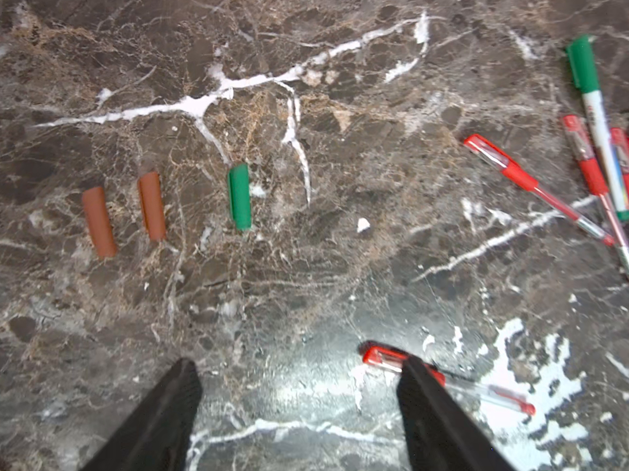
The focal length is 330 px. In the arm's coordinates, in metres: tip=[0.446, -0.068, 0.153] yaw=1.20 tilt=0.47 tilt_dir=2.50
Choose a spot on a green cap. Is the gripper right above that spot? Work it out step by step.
Green cap: pixel (240, 196)
Going straight down, the gripper lands at: (265, 263)
Offset right in the picture ≈ -0.018 m
Offset up in the picture ≈ 0.046 m
Picture right, in the arm's axes = (cos(yaw), sin(yaw)) = (cos(1.20), sin(1.20)) = (0.362, 0.932)
Picture up, in the arm's axes = (-sin(yaw), cos(yaw)) = (-0.932, 0.362)
Move = offset right × picture right + offset up × picture up = -0.018 × (0.362, 0.932) + 0.046 × (-0.932, 0.362) = (-0.049, 0.000) m
New position = tip + move = (0.446, -0.068) + (-0.049, 0.000) = (0.397, -0.068) m
Distance to move = √((-0.049)² + 0.000²) = 0.049 m
Lined up (within 0.02 m)? 0.049 ≥ 0.02, so no
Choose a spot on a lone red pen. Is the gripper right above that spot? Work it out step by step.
Lone red pen: pixel (533, 189)
Going straight down, the gripper lands at: (265, 263)
Offset right in the picture ≈ 0.208 m
Offset up in the picture ≈ 0.048 m
Picture right, in the arm's axes = (cos(yaw), sin(yaw)) = (cos(1.20), sin(1.20)) = (0.362, 0.932)
Picture up, in the arm's axes = (-sin(yaw), cos(yaw)) = (-0.932, 0.362)
Move = offset right × picture right + offset up × picture up = 0.208 × (0.362, 0.932) + 0.048 × (-0.932, 0.362) = (0.031, 0.211) m
New position = tip + move = (0.446, -0.068) + (0.031, 0.211) = (0.477, 0.143) m
Distance to move = √(0.031² + 0.211²) = 0.213 m
Lined up (within 0.02 m)? 0.213 ≥ 0.02, so no
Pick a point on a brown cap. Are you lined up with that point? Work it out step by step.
Brown cap: pixel (99, 222)
Going straight down, the gripper lands at: (265, 263)
Offset right in the picture ≈ -0.108 m
Offset up in the picture ≈ 0.031 m
Picture right, in the arm's axes = (cos(yaw), sin(yaw)) = (cos(1.20), sin(1.20)) = (0.362, 0.932)
Picture up, in the arm's axes = (-sin(yaw), cos(yaw)) = (-0.932, 0.362)
Move = offset right × picture right + offset up × picture up = -0.108 × (0.362, 0.932) + 0.031 × (-0.932, 0.362) = (-0.068, -0.089) m
New position = tip + move = (0.446, -0.068) + (-0.068, -0.089) = (0.378, -0.157) m
Distance to move = √((-0.068)² + (-0.089)²) = 0.112 m
Lined up (within 0.02 m)? 0.112 ≥ 0.02, so no
